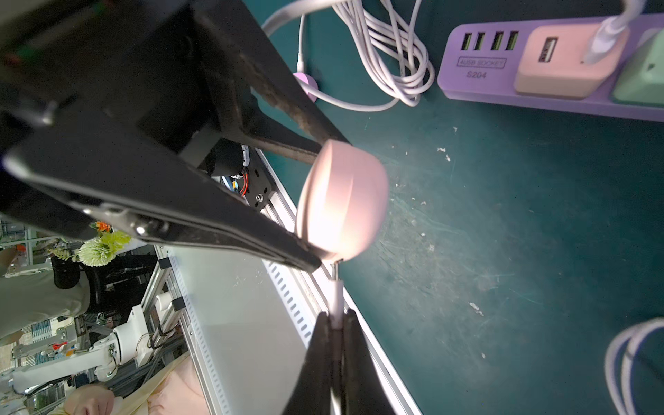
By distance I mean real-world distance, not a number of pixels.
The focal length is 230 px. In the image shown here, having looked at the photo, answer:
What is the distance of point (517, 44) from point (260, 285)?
45.9 centimetres

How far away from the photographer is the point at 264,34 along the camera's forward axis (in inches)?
3.50

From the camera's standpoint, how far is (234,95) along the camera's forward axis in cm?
10.1

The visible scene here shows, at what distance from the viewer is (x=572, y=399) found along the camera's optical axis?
0.191m

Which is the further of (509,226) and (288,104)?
(509,226)

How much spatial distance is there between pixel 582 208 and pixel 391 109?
7.18 inches

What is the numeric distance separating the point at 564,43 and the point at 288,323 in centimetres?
43.7

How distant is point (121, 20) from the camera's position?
2.74 inches

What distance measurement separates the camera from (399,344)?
27.8 cm

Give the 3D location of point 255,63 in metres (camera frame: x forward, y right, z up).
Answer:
(0.085, -0.028, 0.044)

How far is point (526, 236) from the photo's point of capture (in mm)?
202

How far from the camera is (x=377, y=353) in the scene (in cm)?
29.6

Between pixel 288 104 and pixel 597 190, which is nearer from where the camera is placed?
pixel 288 104

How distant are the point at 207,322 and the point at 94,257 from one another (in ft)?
0.995

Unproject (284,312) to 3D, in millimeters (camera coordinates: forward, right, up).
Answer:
(398, -82, -189)

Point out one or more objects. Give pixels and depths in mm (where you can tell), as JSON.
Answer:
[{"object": "case", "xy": [341, 200]}, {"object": "purple power strip", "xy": [481, 67], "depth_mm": 187}]

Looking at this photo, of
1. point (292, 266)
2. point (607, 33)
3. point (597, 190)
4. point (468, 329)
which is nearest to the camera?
point (292, 266)

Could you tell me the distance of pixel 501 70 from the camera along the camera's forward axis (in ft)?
0.587
